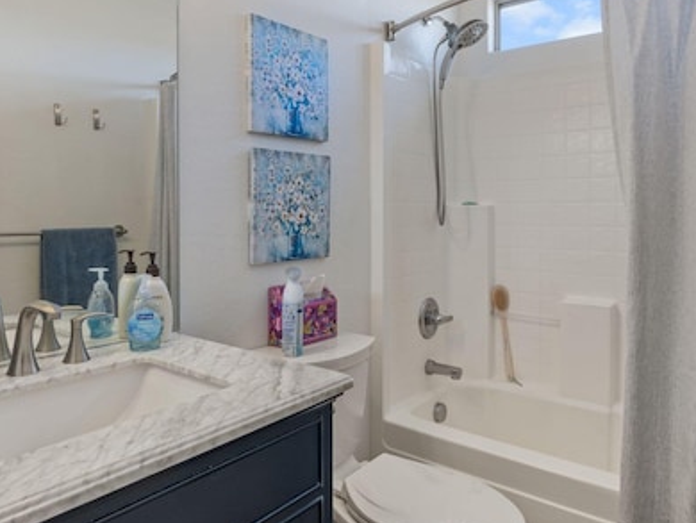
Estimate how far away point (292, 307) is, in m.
1.62
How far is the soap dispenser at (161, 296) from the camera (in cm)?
133.4
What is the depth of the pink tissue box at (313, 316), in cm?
176.6
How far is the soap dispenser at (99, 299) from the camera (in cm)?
134.3
